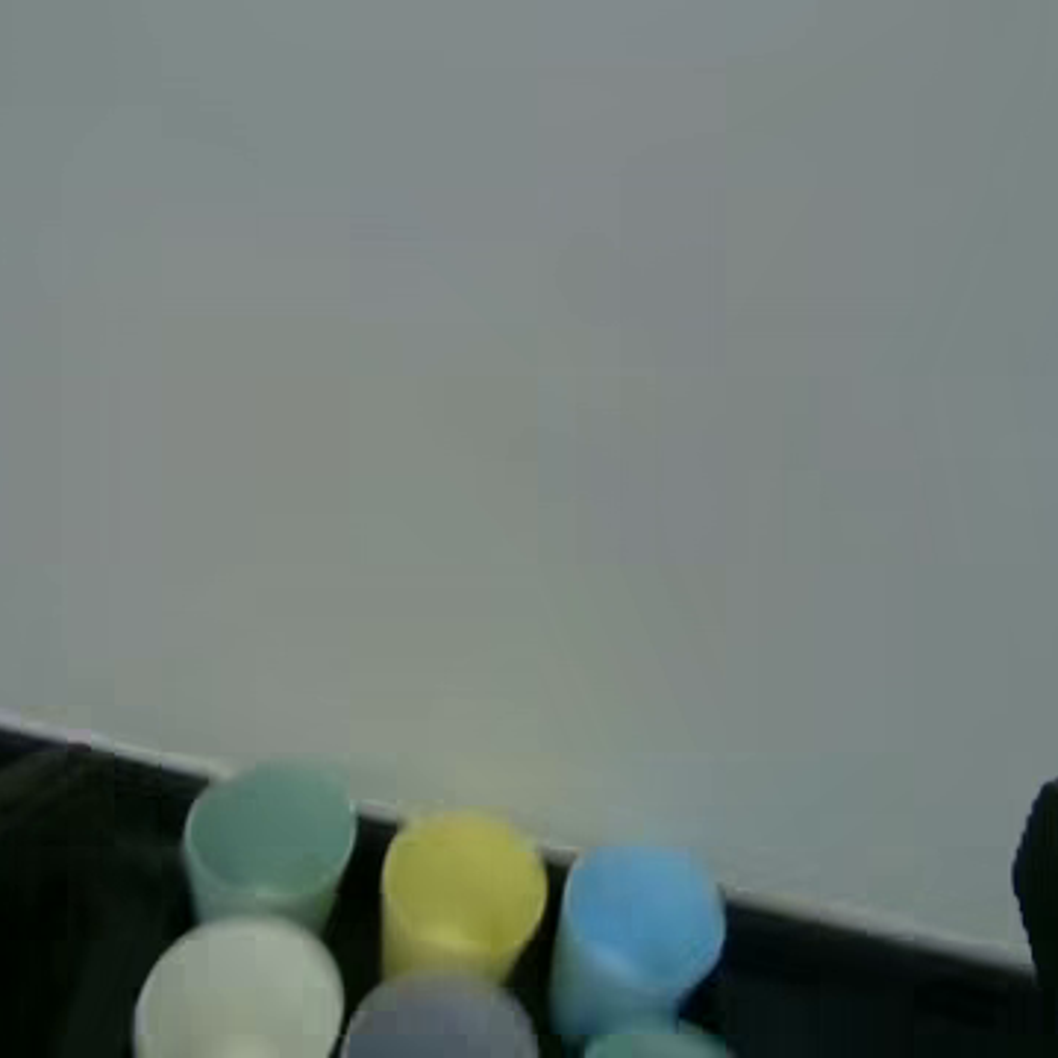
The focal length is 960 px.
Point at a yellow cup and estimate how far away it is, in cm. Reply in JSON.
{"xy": [462, 871], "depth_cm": 47.2}
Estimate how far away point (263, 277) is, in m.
0.39
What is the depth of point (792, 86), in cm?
34.2
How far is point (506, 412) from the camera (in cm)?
40.6
